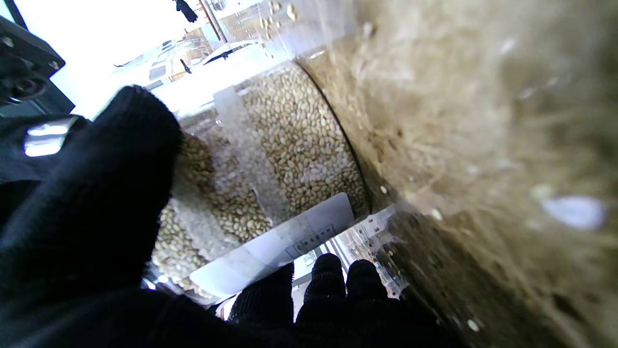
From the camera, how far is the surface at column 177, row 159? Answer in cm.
Maybe 8.2 cm.
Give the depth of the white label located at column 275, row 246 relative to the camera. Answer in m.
0.090 m, roughly.
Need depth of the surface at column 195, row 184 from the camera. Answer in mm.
Close to 82 mm.
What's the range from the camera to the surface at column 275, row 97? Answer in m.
Somewhere near 0.088 m.
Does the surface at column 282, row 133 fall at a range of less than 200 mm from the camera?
yes
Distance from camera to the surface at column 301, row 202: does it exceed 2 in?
yes
